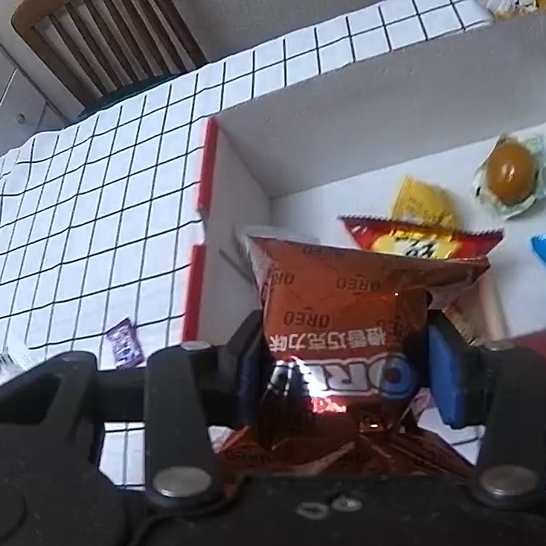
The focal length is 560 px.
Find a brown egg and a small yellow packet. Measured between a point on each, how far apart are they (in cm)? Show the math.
Brown egg: pixel (510, 174), depth ~ 37.4 cm
Small yellow packet: pixel (428, 204), depth ~ 36.5 cm
Difference in the image plane ~ 6.3 cm
Depth difference = 37.4 - 36.5 = 0.9 cm
Straight-line distance = sqrt(difference in the image plane**2 + depth difference**2) = sqrt(6.3**2 + 0.9**2) = 6.4 cm
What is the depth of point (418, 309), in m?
0.13
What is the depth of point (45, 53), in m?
1.22
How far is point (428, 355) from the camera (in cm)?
11.8
